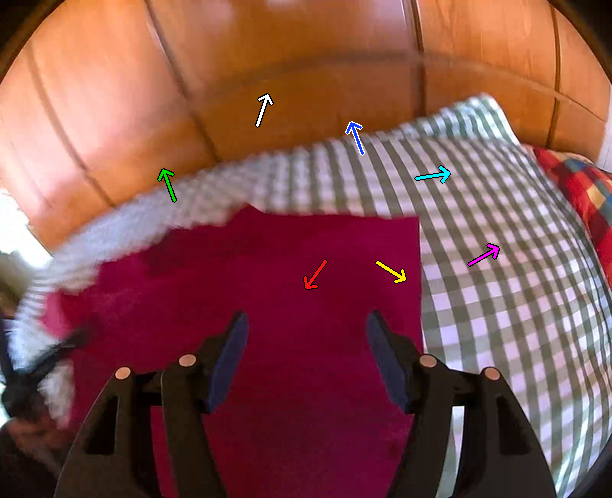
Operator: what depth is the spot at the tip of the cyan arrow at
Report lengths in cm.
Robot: Approx. 26.7 cm
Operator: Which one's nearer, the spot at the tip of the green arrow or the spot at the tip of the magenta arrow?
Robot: The spot at the tip of the magenta arrow
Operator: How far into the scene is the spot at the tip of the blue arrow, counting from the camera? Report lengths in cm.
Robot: Approx. 36.0 cm
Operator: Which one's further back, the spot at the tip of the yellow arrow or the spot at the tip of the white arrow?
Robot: The spot at the tip of the white arrow
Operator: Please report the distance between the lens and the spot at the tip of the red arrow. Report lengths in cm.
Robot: Approx. 19.1 cm
